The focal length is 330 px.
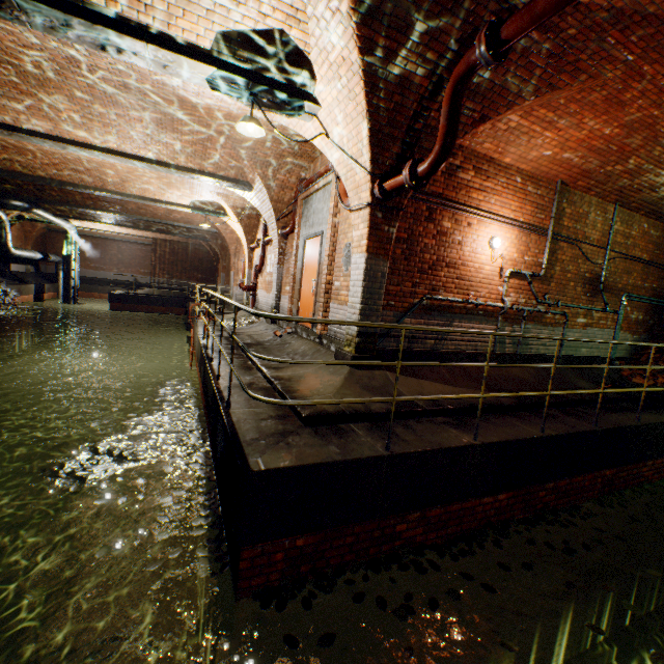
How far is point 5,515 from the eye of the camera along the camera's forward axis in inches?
350

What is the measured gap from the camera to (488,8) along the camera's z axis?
3.53 meters

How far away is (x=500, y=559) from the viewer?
14.9 feet

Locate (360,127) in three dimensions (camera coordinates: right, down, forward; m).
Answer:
(0.40, -2.86, 4.64)

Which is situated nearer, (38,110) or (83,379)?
(38,110)

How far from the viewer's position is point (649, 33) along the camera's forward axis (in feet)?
12.0

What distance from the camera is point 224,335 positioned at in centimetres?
983

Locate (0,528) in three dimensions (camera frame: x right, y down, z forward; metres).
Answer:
(-8.35, 4.95, 8.37)

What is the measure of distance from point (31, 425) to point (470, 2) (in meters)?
19.3

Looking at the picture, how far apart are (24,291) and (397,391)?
1051 inches

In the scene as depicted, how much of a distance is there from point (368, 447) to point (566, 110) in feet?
19.2

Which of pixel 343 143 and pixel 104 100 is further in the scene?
pixel 104 100

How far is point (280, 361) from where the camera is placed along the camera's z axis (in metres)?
2.89

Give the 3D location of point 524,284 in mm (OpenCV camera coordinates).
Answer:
(4182, -1026, 7215)

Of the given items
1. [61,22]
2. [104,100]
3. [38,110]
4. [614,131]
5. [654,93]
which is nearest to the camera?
[61,22]

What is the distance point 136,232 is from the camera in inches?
982

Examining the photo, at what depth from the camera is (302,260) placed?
8352 millimetres

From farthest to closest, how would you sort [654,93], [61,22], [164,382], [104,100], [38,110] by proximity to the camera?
[164,382] > [38,110] > [104,100] > [654,93] > [61,22]

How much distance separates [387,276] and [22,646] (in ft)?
30.0

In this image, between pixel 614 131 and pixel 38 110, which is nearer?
pixel 614 131

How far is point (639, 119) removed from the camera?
518 centimetres

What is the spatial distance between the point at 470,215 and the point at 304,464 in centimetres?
551

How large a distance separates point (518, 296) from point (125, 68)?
26.9ft
